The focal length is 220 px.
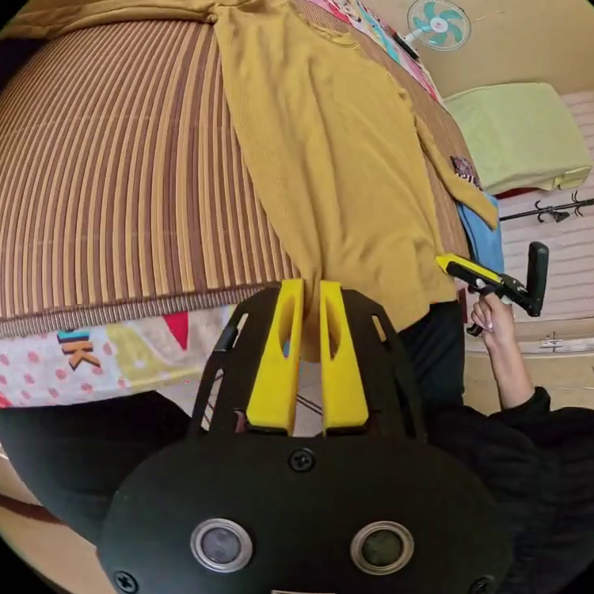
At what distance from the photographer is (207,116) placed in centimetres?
16.7

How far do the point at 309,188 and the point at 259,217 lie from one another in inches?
2.69

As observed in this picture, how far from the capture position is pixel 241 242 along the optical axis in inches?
7.22

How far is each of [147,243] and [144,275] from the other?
2.3 cm

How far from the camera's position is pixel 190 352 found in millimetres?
167

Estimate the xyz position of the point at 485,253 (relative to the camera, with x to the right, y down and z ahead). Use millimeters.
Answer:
(686, -154, 625)

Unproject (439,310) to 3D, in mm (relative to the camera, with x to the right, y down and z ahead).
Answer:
(392, 41, 539)

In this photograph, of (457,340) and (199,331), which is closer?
(199,331)

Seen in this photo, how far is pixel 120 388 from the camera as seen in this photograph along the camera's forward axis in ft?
0.450

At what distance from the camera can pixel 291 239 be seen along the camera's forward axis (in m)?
0.201

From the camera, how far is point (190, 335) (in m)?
0.163

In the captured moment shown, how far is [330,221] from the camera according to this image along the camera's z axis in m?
0.230

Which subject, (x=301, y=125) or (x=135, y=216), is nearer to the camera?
(x=135, y=216)

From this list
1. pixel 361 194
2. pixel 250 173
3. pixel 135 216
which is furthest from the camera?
pixel 361 194

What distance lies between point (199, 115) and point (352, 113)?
0.241 metres

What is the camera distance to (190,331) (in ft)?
0.532

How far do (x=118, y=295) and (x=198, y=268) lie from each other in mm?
63

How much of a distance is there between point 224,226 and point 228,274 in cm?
4.0

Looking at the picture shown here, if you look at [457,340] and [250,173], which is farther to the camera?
[457,340]

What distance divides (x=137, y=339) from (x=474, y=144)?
8.784ft

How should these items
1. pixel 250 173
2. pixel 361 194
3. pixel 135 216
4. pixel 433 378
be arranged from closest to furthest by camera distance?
1. pixel 135 216
2. pixel 250 173
3. pixel 361 194
4. pixel 433 378

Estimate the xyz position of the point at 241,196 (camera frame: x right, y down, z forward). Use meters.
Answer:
(-0.051, -0.089, 0.185)

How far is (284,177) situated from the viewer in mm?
200
